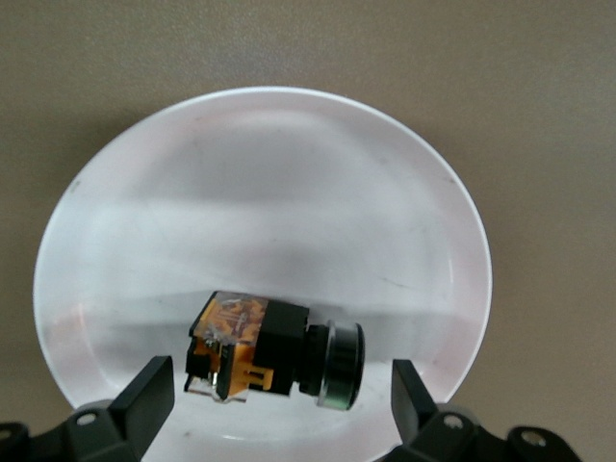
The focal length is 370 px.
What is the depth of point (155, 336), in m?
0.167
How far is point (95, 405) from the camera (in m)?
0.143
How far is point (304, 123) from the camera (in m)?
0.143
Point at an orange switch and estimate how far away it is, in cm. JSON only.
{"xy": [274, 351], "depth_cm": 13.7}
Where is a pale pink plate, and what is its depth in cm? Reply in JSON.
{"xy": [260, 192], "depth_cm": 15.3}
